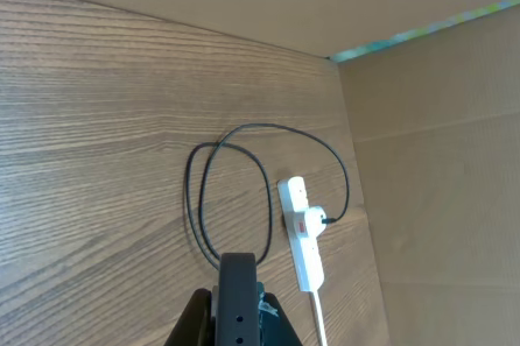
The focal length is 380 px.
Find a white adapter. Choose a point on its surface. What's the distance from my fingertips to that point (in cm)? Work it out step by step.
Where the fingertips would meet: at (237, 309), depth ≈ 9.5 cm
White adapter: at (303, 217), depth ≈ 65.1 cm
Ahead = object depth - fingertip depth = 65.1 - 9.5 = 55.6 cm
Right of the fingertips ≈ 10.8 cm
Down from the fingertips ≈ 3.8 cm
Straight-line distance = √(ahead² + right² + down²) = √(55.6² + 10.8² + 3.8²) = 56.8 cm
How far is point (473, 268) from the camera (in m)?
0.88
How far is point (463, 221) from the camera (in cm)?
87.6
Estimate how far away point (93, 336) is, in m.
0.37
